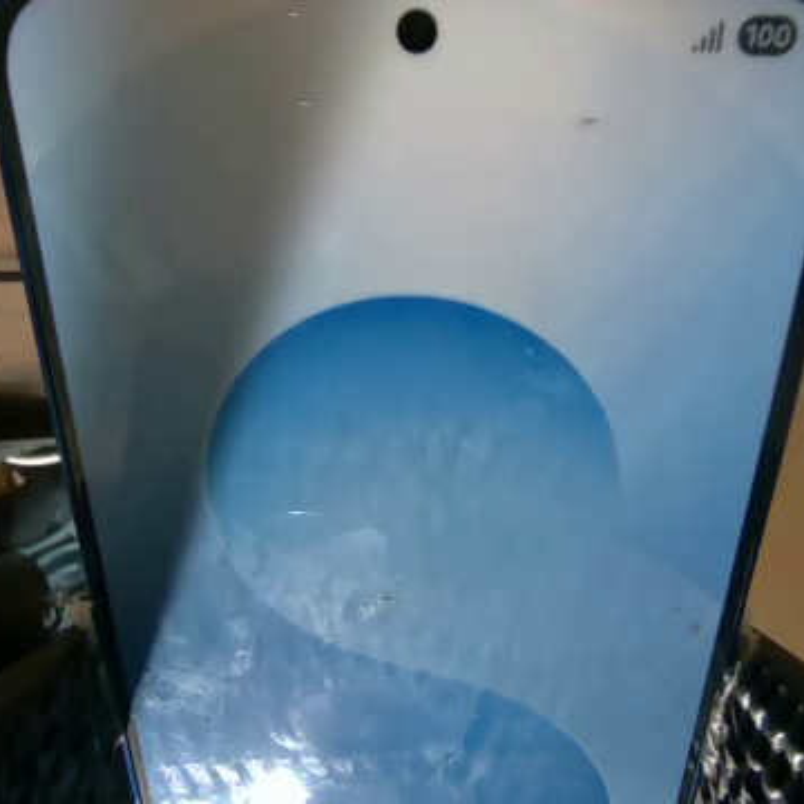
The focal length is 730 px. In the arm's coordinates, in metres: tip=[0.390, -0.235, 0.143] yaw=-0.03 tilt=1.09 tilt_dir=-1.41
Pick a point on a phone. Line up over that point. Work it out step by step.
Phone: at (414, 447)
Spot straight below the gripper: (411, 659)
Offset right in the picture ≈ 0.009 m
Offset up in the picture ≈ 0.024 m
Picture right, in the arm's axes = (cos(yaw), sin(yaw)) = (cos(-0.03), sin(-0.03)) = (1.000, -0.030)
Picture up, in the arm's axes = (-sin(yaw), cos(yaw)) = (0.030, 1.000)
Move = offset right · picture right + offset up · picture up = 0.009 · (1.000, -0.030) + 0.024 · (0.030, 1.000) = (0.010, 0.024) m
New position = tip + move = (0.390, -0.235) + (0.010, 0.024) = (0.400, -0.211) m
Distance to move = √(0.010² + 0.024²) = 0.026 m
Lined up before moving (within 0.02 m)? 0.026 ≥ 0.02, so no
